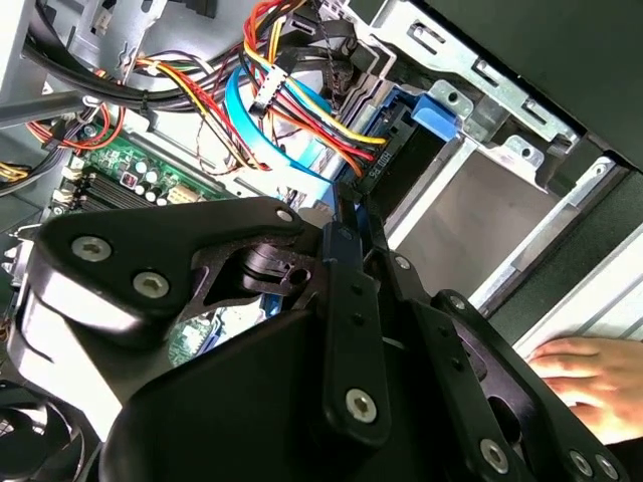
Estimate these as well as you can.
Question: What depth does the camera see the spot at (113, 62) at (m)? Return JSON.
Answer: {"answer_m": 0.231}

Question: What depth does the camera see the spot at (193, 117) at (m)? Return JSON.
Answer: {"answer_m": 0.296}

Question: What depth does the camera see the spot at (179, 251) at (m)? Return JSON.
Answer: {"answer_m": 0.080}

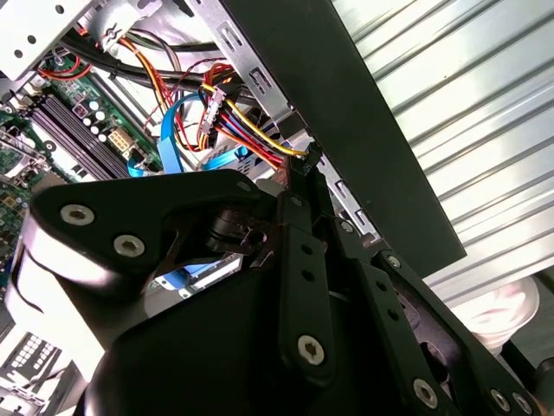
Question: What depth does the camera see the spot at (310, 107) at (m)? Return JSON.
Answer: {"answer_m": 0.161}

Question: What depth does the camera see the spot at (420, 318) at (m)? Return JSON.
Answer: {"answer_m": 0.108}

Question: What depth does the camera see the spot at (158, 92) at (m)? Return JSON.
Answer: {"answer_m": 0.248}

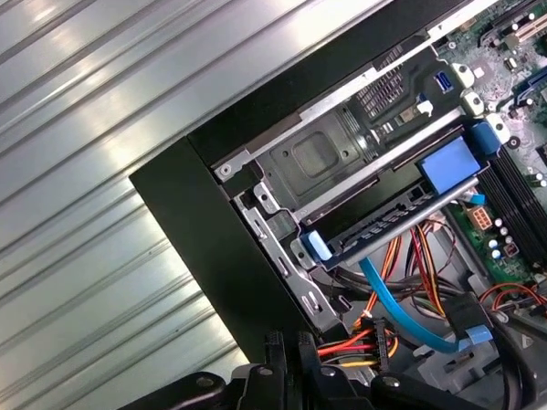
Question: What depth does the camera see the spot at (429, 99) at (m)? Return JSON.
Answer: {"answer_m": 0.226}

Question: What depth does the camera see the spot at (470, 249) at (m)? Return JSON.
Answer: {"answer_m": 0.346}

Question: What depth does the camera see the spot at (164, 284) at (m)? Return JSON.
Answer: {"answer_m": 0.356}

